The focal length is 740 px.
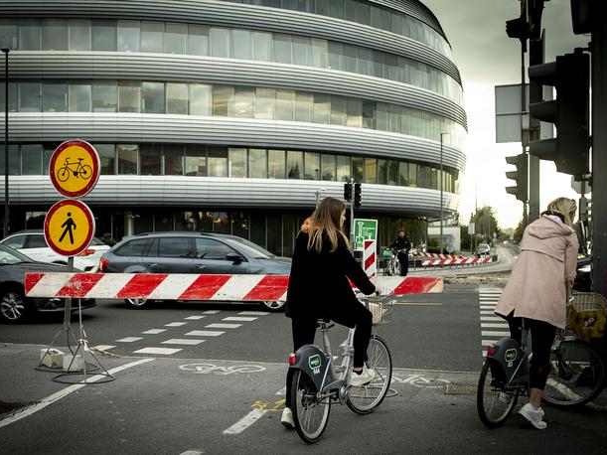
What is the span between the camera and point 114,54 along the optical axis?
132 feet

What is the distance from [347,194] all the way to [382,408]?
1935 centimetres

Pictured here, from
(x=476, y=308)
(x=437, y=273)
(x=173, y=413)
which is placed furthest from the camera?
(x=437, y=273)

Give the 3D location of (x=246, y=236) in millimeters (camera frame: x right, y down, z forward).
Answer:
(-3424, 570, 44417)

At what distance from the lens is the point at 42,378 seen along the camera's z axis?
26.5 feet

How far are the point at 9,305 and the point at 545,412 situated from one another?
10222 mm

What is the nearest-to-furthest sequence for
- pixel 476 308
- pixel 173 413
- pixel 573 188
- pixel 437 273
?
1. pixel 173 413
2. pixel 476 308
3. pixel 573 188
4. pixel 437 273

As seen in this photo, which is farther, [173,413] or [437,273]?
[437,273]

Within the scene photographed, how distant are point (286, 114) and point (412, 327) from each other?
105ft

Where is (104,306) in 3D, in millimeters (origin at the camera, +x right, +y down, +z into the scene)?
(-4557, 1811, 16800)

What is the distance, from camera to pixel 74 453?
208 inches

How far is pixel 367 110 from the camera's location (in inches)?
1813

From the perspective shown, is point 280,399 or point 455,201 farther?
point 455,201

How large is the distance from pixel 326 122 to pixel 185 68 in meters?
9.15

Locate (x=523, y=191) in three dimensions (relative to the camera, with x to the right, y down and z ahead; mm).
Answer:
(4256, -703, 14340)

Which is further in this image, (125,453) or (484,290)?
(484,290)

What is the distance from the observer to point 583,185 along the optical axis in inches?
1014

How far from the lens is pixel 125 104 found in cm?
4068

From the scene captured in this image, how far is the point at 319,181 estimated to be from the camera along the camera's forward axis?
145 feet

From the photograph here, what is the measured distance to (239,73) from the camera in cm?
4194

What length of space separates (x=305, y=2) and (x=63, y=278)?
38551 mm

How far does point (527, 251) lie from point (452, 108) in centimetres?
4870

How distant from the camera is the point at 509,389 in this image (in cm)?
599
